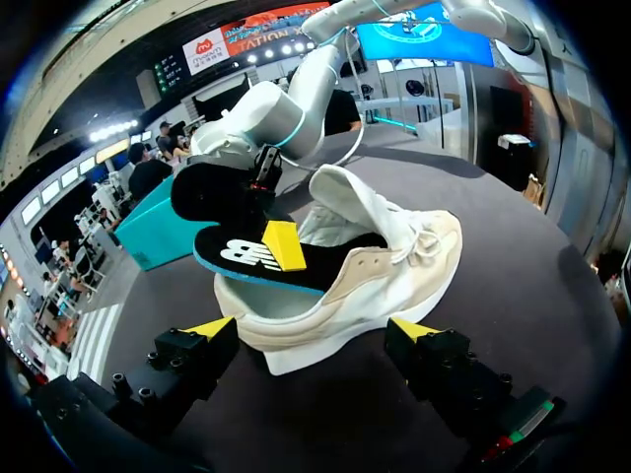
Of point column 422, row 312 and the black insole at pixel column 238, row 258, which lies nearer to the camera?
The black insole at pixel column 238, row 258

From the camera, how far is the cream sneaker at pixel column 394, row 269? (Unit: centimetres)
~17.2 cm

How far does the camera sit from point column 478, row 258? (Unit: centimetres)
~22.3 cm

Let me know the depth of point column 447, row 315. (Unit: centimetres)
~18.7 cm

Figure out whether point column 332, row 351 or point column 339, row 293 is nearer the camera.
Point column 339, row 293

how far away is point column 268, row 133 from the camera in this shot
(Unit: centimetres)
~26.3 cm

